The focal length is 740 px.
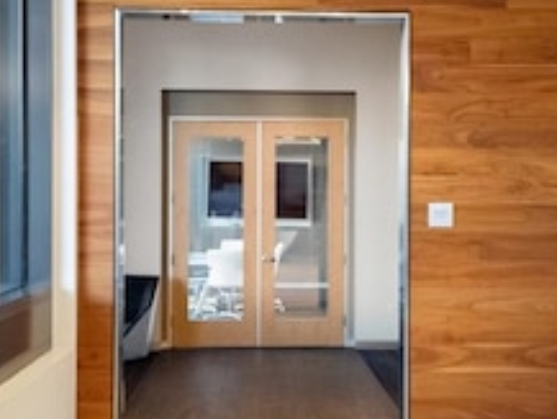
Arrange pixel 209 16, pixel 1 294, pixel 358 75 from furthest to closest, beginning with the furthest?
pixel 358 75, pixel 209 16, pixel 1 294

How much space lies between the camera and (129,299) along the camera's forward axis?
22.2ft

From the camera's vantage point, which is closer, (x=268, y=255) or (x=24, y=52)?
(x=24, y=52)

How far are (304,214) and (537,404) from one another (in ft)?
11.5

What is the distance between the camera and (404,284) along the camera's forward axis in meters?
4.63

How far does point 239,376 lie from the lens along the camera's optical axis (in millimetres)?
6236

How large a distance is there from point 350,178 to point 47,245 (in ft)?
12.4

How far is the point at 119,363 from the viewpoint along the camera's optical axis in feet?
15.3

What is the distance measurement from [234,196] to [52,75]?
331cm

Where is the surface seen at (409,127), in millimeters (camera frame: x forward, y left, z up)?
(4571, -815, 508)

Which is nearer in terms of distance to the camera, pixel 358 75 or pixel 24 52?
pixel 24 52

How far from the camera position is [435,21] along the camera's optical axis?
456 cm

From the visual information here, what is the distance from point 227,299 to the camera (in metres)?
7.59

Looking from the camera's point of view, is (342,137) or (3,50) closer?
(3,50)

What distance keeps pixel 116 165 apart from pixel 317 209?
130 inches

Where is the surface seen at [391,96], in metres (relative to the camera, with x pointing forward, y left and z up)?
(7.43, -1.14, 1.13)

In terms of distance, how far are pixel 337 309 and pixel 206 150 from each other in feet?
6.86

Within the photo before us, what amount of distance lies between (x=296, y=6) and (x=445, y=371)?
2429 mm

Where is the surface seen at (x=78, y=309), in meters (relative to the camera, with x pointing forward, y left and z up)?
(4.57, 1.21, -0.61)

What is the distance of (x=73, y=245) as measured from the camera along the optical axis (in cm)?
453

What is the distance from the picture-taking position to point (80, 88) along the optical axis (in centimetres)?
457

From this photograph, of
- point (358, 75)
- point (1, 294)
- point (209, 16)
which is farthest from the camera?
point (358, 75)

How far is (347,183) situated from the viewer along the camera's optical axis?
296 inches
